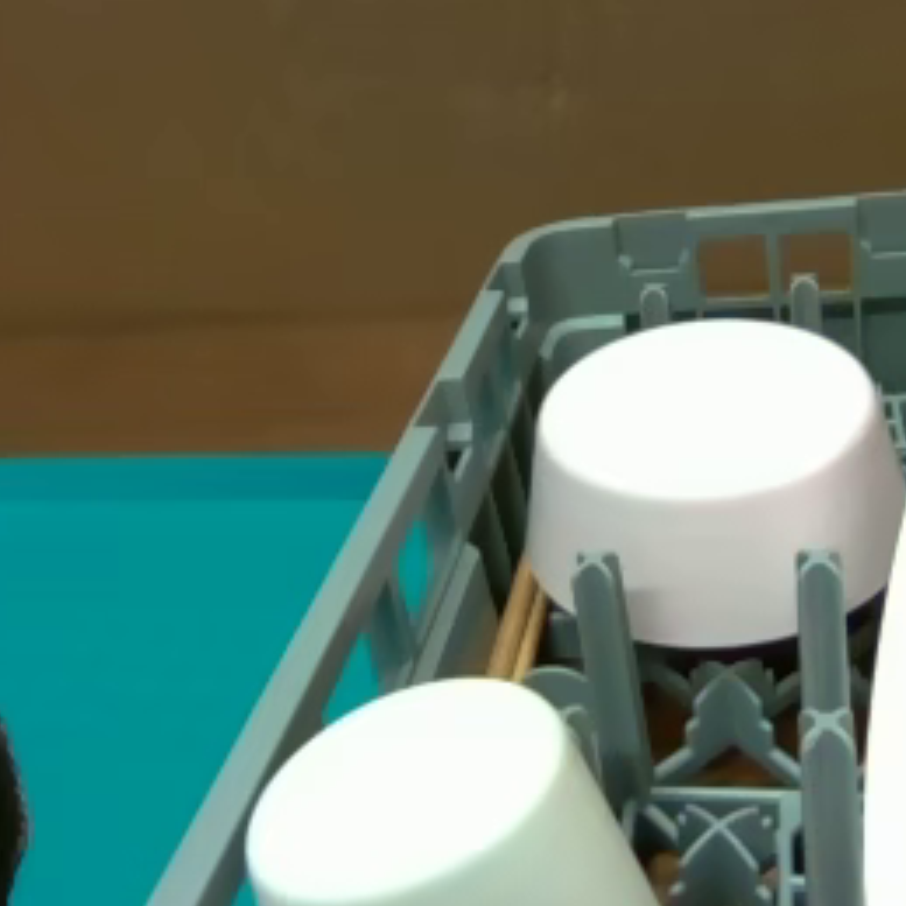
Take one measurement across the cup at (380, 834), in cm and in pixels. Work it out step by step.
Real size ≈ 6.0 cm
Edges: (250, 834), (620, 834)
Size in the image = 620 - 250 = 370 px
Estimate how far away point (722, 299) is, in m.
0.46
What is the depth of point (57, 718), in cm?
38.6
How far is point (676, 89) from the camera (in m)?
0.58
